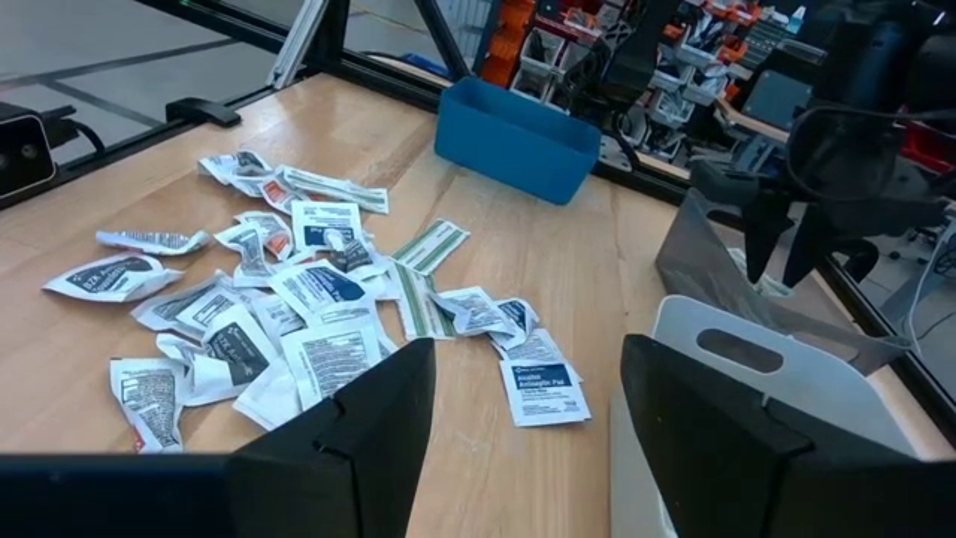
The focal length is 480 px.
Aligning the fingers with the blue bin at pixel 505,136, as seen in the wrist camera, takes a vertical move of 7 mm up.
To grasp the white packet at pixel 124,277, the jaws have to slide left.
The forward distance from the fingertips along the tool axis to the blue bin is 445 mm.
In camera coordinates, the white packet at pixel 124,277 has a depth of 274 mm.
